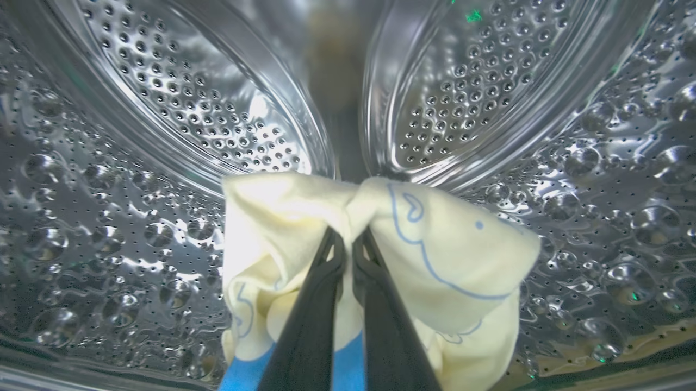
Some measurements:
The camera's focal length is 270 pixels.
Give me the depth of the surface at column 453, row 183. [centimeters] approx. 31.5 centimeters
